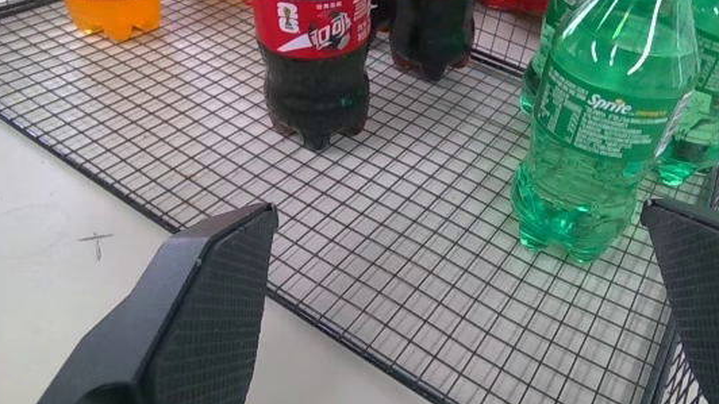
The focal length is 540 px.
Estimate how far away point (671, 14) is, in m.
0.193
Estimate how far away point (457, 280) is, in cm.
26.0
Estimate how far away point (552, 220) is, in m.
0.257
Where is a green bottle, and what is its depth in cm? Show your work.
Pixel: (623, 65)
Endpoints: (549, 59), (685, 99)
Size in pixels = sqrt((685 - 549)^2 + (99 - 59)^2) = 142 px
Physical size ≈ 5.4 cm
Depth = focal length * physical size / size in pixels = 540 * 5.4 / 142 = 20.5 cm
